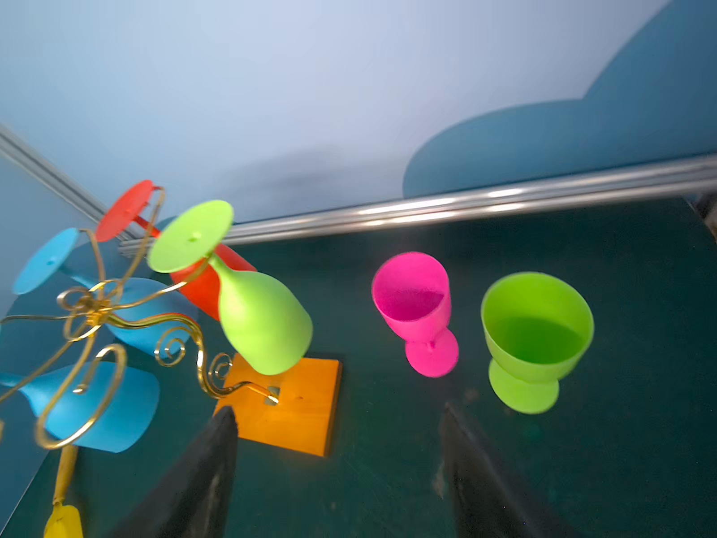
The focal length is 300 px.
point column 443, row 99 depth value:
41.1 cm
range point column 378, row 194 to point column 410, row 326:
29.9 cm
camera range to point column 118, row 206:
29.5 cm
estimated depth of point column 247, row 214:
68.7 cm
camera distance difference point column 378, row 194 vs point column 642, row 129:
16.3 cm
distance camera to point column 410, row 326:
34.1 cm
